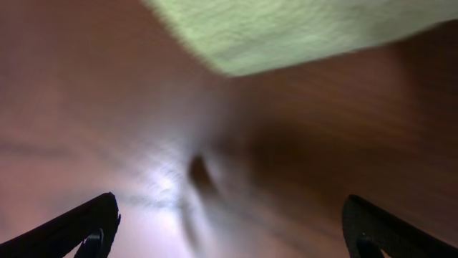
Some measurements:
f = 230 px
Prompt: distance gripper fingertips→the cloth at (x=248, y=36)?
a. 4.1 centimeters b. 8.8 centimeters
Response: b. 8.8 centimeters

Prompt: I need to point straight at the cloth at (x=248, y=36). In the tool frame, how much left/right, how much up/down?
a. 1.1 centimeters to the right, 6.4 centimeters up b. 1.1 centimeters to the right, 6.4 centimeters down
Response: a. 1.1 centimeters to the right, 6.4 centimeters up

